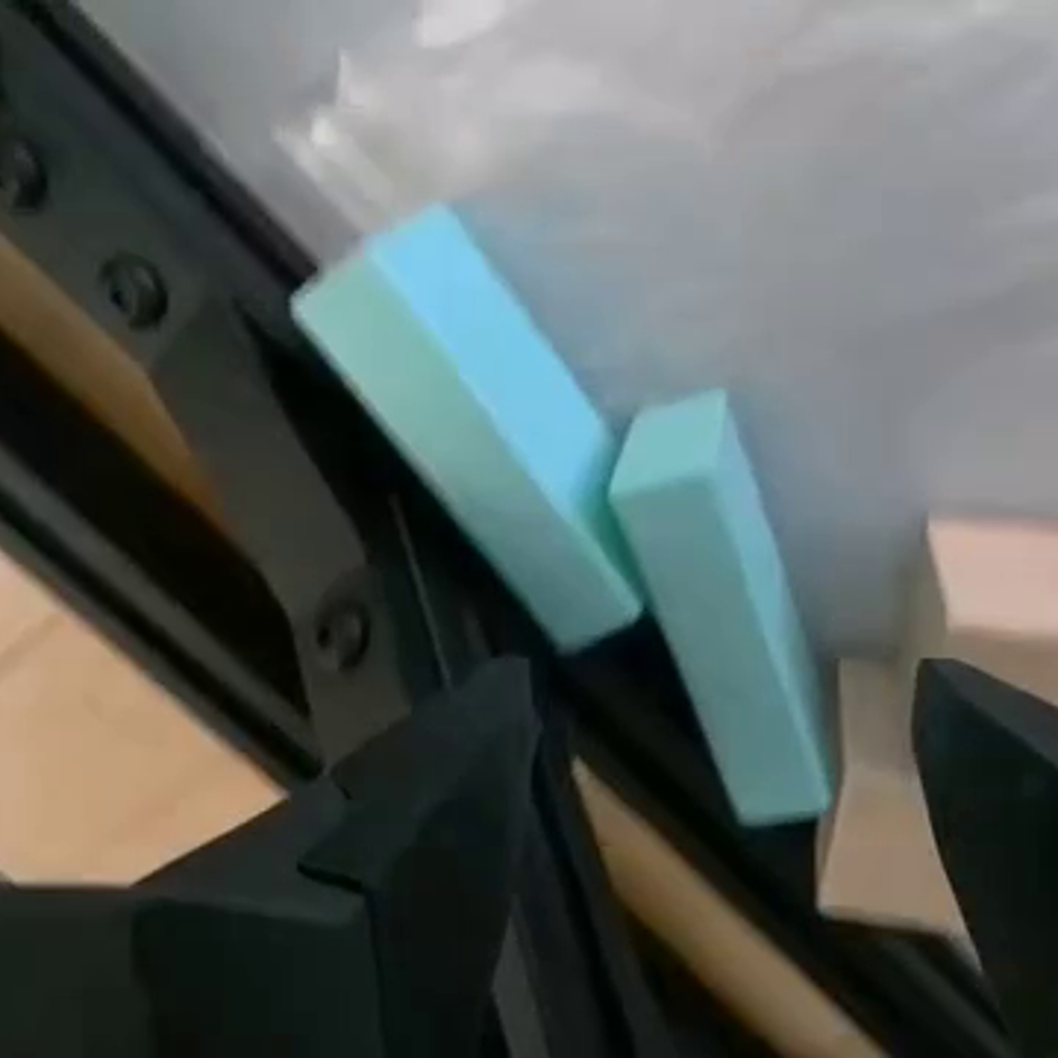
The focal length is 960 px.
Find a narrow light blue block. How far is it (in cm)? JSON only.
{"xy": [412, 318], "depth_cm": 12.0}
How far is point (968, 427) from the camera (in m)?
0.148
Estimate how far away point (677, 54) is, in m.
0.127
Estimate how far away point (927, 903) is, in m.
0.152
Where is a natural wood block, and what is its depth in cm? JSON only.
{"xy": [1041, 606], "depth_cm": 13.3}
